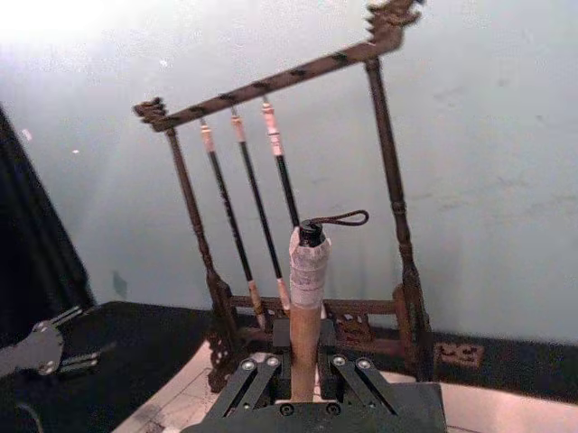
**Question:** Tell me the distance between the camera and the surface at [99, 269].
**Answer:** About 0.900 meters.

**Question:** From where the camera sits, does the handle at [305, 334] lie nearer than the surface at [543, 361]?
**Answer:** Yes.

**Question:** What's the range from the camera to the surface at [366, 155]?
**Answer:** About 0.433 meters.

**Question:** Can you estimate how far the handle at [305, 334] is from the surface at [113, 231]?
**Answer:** About 0.777 meters.

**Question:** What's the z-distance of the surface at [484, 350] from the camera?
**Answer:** About 0.401 meters.

